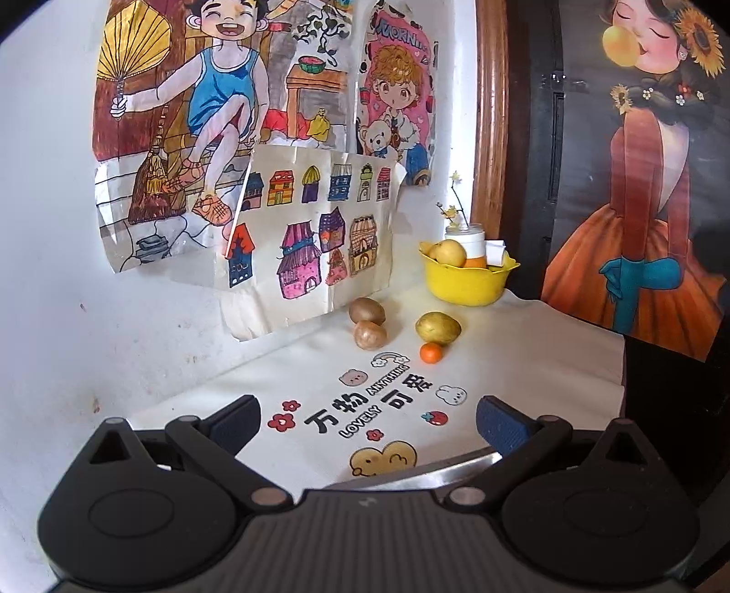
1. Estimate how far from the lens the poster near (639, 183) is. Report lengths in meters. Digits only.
0.629
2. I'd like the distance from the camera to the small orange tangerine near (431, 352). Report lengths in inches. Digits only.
19.3
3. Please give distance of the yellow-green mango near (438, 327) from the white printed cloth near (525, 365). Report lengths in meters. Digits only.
0.154
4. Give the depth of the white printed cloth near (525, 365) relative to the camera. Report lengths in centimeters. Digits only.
49.2
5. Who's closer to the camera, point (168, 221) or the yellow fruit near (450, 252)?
point (168, 221)
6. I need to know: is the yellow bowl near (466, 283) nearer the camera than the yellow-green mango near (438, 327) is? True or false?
False
